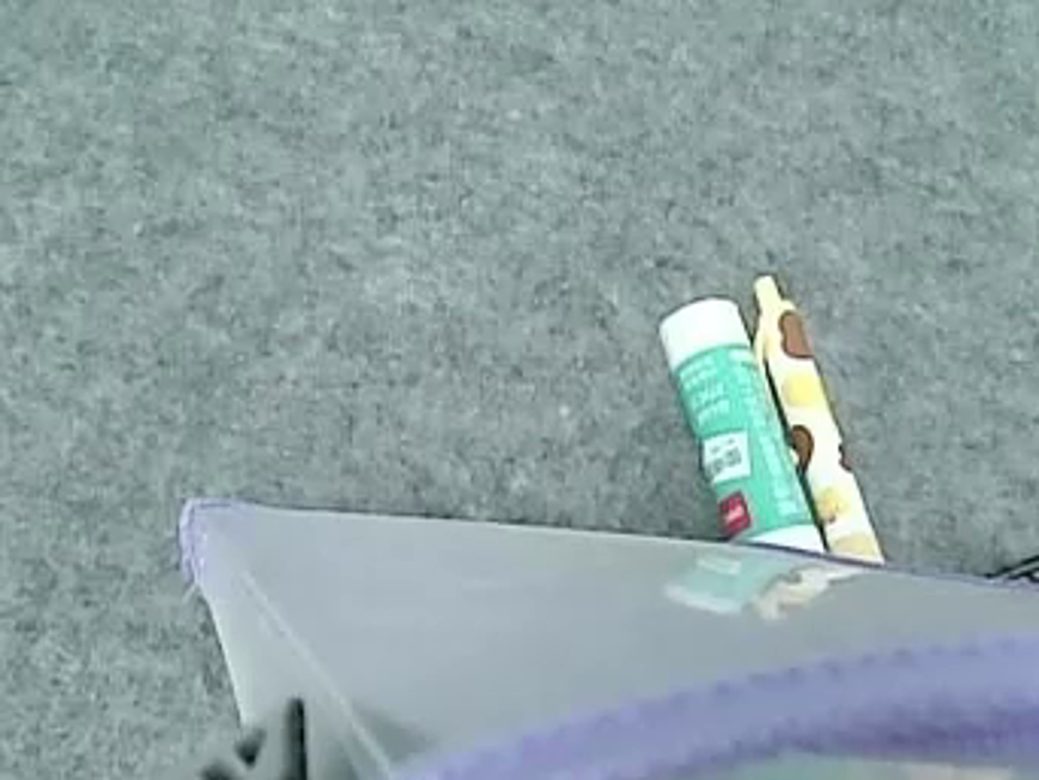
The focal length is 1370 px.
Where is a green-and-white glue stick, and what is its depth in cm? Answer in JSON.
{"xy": [706, 338], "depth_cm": 33.2}
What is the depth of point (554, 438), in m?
0.331
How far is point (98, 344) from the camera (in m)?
0.324
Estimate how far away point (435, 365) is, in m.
0.335
